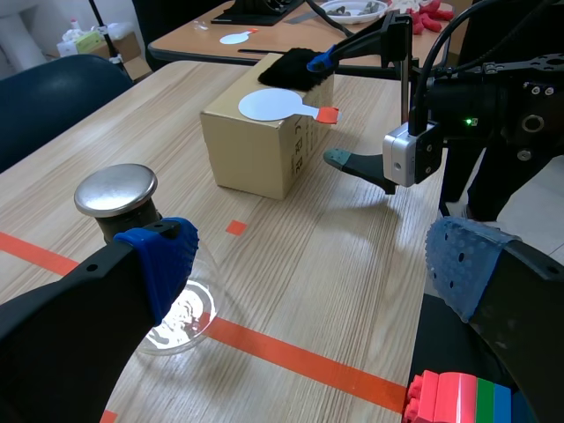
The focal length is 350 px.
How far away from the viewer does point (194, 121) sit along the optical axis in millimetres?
554

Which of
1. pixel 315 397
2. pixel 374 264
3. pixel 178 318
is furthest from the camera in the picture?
pixel 374 264

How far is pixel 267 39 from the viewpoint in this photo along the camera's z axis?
2.572 feet

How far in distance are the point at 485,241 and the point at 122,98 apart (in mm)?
683

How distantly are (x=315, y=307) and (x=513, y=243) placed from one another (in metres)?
0.239

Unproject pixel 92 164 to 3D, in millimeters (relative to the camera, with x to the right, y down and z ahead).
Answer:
(-274, -78, 492)

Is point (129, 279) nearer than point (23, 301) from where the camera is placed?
No

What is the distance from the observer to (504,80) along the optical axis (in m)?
0.270

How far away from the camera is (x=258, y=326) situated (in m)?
0.303

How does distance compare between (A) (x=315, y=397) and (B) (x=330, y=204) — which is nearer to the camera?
(A) (x=315, y=397)

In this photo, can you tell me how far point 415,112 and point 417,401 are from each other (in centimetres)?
19.8

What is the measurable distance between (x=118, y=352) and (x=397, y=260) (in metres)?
0.296

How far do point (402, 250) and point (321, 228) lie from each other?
8.6 centimetres

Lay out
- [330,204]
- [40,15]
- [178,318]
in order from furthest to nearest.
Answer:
[40,15] > [330,204] > [178,318]

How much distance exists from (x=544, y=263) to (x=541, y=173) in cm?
170.8

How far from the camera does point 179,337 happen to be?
0.299 m

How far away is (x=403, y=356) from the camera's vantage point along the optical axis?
27.4 cm

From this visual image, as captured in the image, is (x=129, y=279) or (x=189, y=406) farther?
(x=189, y=406)

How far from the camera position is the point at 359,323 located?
0.296 m

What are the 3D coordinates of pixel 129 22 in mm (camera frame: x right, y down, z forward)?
(-940, -1187, 2069)

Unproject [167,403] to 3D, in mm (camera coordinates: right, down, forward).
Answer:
(-89, 141, 263)

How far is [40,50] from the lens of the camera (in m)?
2.192

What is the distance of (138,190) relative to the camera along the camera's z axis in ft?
0.676
